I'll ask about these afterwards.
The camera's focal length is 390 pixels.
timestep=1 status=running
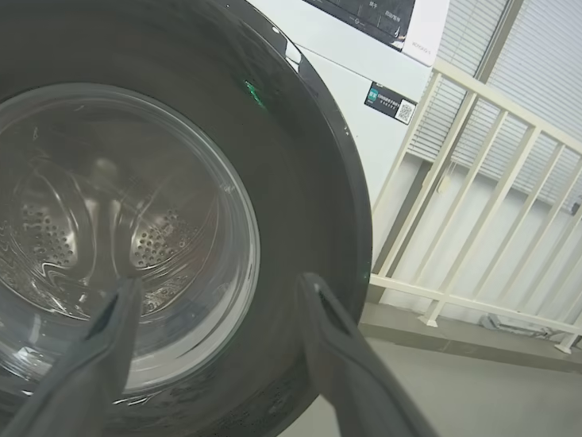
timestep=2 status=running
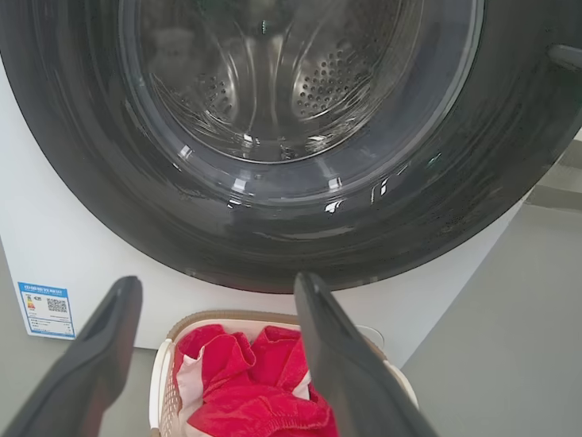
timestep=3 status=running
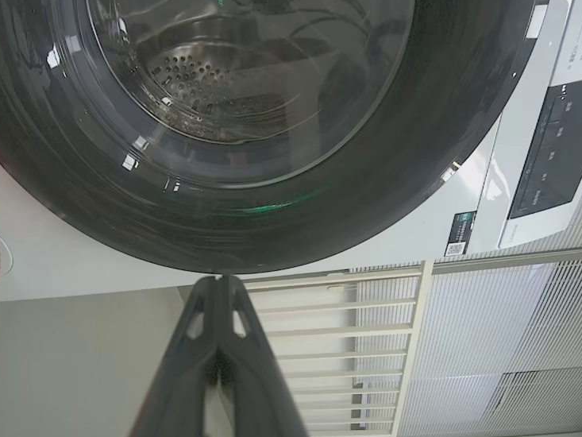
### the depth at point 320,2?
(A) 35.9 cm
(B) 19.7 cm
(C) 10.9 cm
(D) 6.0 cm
A

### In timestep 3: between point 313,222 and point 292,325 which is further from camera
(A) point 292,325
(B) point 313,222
A

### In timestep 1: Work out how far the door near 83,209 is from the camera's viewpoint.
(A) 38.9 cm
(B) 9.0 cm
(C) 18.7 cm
A

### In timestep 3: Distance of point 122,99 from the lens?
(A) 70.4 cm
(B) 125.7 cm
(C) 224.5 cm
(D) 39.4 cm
D

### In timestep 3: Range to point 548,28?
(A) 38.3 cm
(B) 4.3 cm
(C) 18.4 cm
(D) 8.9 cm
A

